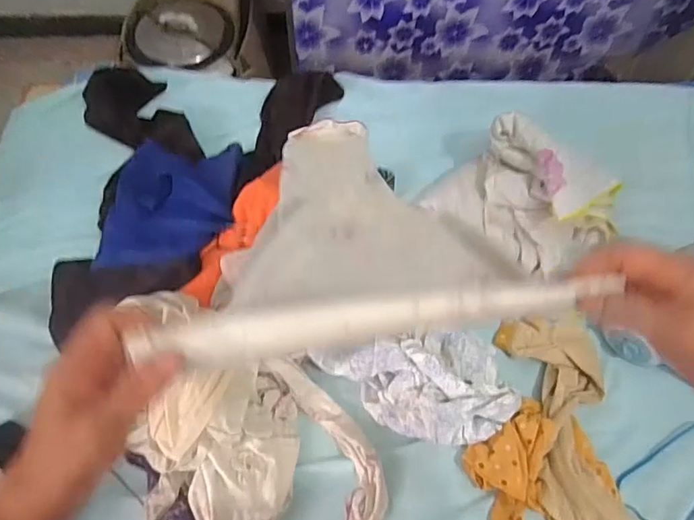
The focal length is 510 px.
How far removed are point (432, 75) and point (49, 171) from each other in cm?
122.0

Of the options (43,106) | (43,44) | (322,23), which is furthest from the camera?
(43,44)

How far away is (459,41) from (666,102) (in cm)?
66.4

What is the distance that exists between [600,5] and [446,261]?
1.506 m

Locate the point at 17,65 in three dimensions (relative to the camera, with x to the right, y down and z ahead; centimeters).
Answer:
(-136.7, -80.6, 215.5)

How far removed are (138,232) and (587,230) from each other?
835mm

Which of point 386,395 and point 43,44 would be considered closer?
point 386,395

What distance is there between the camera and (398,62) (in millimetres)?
1700

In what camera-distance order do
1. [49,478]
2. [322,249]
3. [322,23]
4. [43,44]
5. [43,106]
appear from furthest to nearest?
[43,44] > [322,23] > [43,106] > [322,249] > [49,478]

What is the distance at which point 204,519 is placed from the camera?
68.4 cm

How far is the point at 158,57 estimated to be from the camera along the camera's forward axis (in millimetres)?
1778

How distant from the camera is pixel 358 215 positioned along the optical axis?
503 millimetres

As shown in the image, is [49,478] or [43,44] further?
[43,44]

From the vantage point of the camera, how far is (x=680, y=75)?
1331 millimetres

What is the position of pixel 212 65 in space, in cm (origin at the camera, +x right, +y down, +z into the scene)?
(-45.0, -65.2, 173.5)

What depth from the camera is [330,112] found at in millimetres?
1188

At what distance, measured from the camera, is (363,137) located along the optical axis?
765mm

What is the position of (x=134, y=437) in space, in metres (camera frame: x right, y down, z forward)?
(-0.309, 0.259, 0.734)

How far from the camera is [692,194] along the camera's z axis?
103.4 centimetres

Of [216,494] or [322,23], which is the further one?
[322,23]

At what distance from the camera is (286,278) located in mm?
404

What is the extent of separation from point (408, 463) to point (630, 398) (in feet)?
1.406

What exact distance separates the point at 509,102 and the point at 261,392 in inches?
36.60
